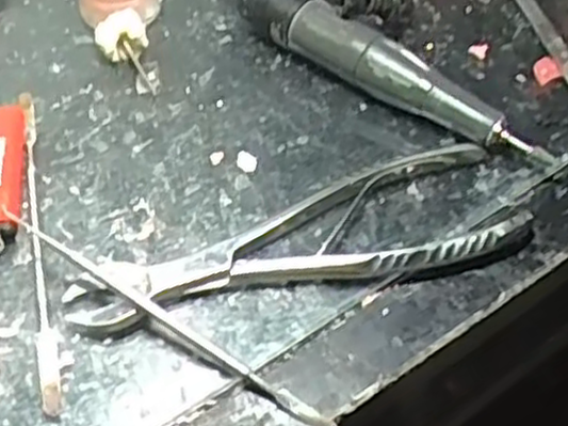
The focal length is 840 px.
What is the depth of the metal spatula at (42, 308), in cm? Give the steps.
Opposite edges: (30, 94), (52, 419)
Real size across the line of sight ~ 14.3 cm
Apparent size = sqrt((52 - 30)**2 + (419 - 94)**2) = 326 px
Depth = focal length * real size / apparent size = 840 * 14.3 / 326 = 36.8 cm
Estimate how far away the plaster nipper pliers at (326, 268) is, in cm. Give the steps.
Opposite edges: (68, 324), (529, 211)
Real size across the line of sight ~ 20.4 cm
Apparent size = sqrt((529 - 68)**2 + (324 - 211)**2) = 475 px
Depth = focal length * real size / apparent size = 840 * 20.4 / 475 = 36.1 cm
